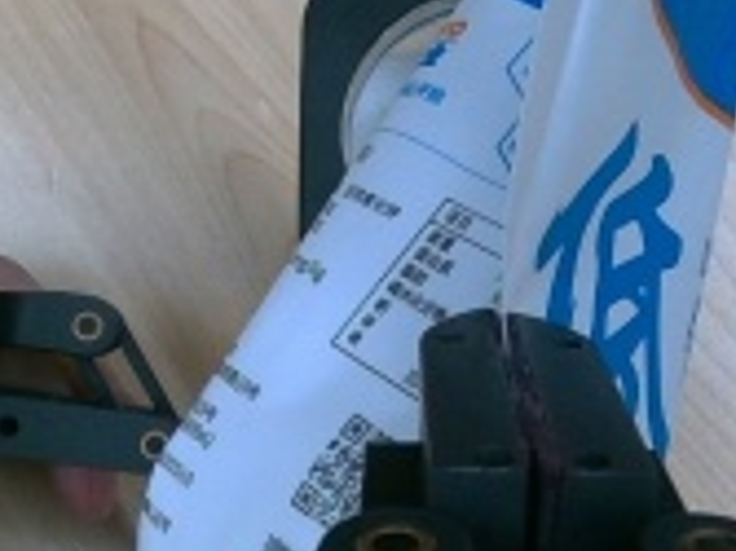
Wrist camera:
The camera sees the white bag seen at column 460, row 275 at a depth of 13.6 cm.
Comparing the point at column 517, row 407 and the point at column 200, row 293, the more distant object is the point at column 200, row 293.
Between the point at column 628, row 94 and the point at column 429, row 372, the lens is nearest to the point at column 429, row 372.
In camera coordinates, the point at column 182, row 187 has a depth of 27.1 cm.
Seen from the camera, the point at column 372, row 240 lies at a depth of 14.5 cm.
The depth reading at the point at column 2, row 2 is 28.1 cm.
